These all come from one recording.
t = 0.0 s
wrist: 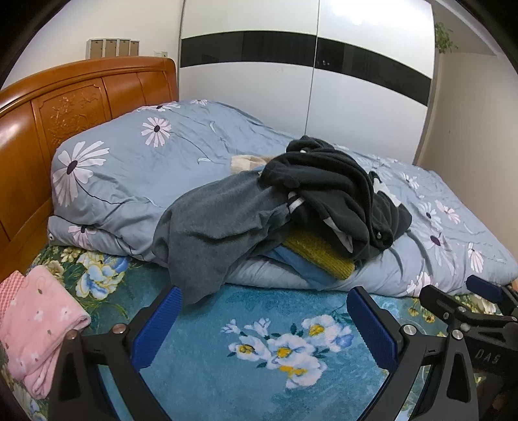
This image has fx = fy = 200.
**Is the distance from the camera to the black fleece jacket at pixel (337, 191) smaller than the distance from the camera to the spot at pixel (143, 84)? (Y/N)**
Y

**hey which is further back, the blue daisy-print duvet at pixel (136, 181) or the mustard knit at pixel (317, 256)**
the blue daisy-print duvet

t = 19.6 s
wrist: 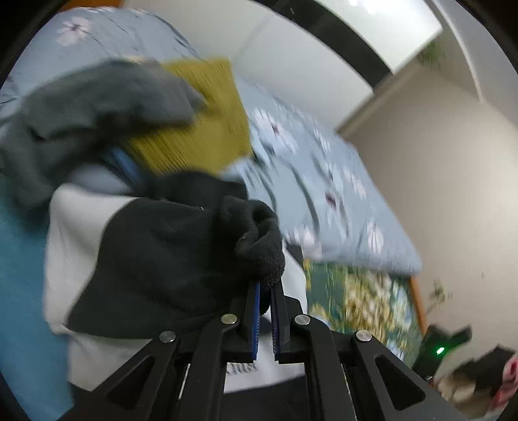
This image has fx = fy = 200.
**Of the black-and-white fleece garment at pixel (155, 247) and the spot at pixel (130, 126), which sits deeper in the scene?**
the spot at pixel (130, 126)

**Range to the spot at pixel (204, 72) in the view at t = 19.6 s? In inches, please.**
9.7 inches

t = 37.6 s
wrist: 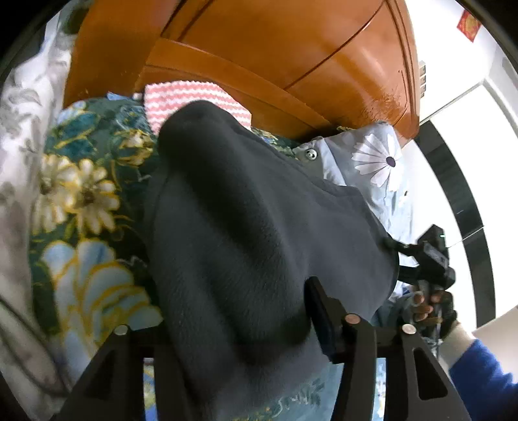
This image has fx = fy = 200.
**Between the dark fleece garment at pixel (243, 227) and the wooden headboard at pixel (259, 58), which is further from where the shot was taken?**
the wooden headboard

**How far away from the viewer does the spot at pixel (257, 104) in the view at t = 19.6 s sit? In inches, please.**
27.6 inches

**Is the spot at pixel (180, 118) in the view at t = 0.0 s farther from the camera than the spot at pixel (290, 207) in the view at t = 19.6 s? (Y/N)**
Y

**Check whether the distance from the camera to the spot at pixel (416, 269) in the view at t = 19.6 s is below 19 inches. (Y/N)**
N

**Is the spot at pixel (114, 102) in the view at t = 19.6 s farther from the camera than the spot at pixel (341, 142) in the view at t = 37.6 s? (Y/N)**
N

